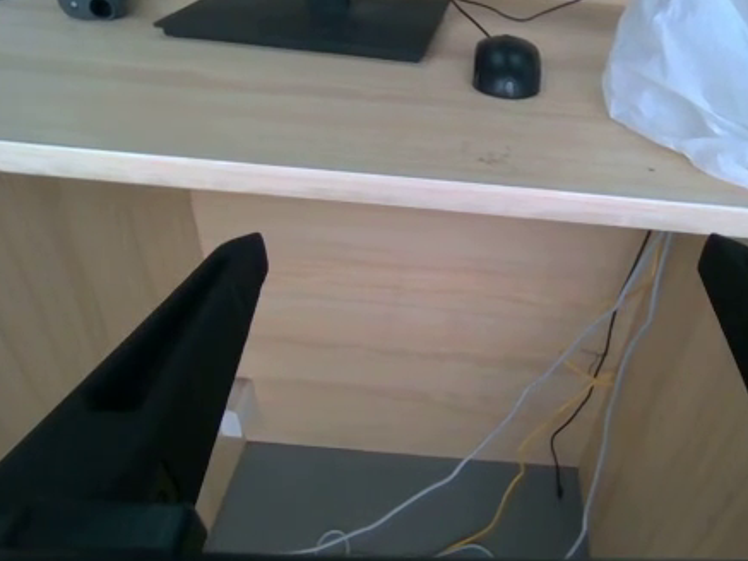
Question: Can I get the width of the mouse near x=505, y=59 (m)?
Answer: roughly 0.046 m

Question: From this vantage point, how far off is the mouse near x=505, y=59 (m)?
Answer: roughly 0.394 m

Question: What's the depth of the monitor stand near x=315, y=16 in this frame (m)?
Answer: roughly 0.486 m

